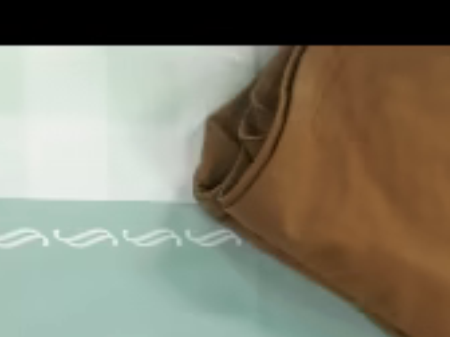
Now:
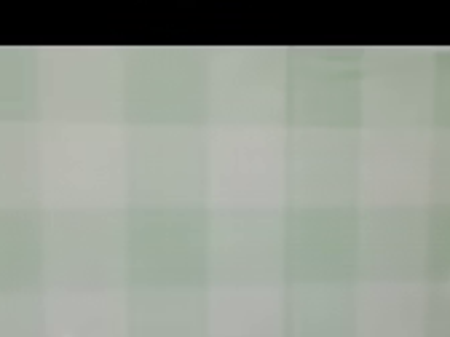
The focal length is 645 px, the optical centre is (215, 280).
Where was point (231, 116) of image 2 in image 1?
out of view
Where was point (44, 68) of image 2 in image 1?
out of view
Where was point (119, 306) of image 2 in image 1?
[100, 137]
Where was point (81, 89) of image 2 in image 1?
out of view
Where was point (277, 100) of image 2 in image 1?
out of view
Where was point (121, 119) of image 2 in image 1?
out of view
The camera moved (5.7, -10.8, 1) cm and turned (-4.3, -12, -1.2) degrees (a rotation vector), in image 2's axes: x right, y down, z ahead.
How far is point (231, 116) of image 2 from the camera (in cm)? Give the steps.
Same point in image 1: out of view, so can't triangulate
Estimated depth ≈ 30.7 cm
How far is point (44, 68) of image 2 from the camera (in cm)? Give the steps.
Same point in image 1: out of view, so can't triangulate
Estimated depth ≈ 28.9 cm
